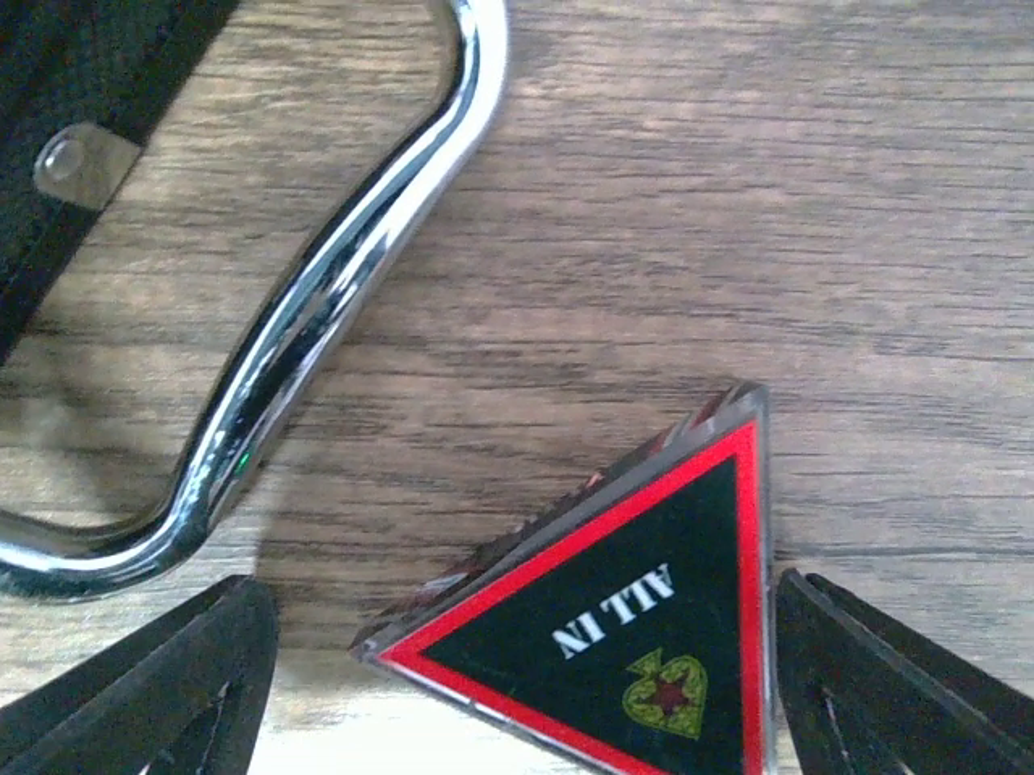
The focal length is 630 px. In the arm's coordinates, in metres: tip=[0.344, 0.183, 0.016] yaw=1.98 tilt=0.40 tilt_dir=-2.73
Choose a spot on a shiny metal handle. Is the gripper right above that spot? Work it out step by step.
Shiny metal handle: at (49, 561)
Going straight down, the gripper lands at: (524, 614)
Gap right in the image: about -0.062 m
Gap up in the image: about 0.012 m
Image right, in the arm's axes = (cos(yaw), sin(yaw)) = (cos(1.98), sin(1.98)) = (-0.398, 0.917)
Image up, in the arm's axes = (-sin(yaw), cos(yaw)) = (-0.917, -0.398)
Move = gap right * image right + gap up * image up = -0.062 * (-0.398, 0.917) + 0.012 * (-0.917, -0.398) = (0.014, -0.062) m
Goal = tip + move = (0.344, 0.183) + (0.014, -0.062) = (0.358, 0.121) m
Length of the move = sqrt(0.014^2 + (-0.062)^2) = 0.064 m
Lined up (within 0.02 m)? 0.064 >= 0.02, so no
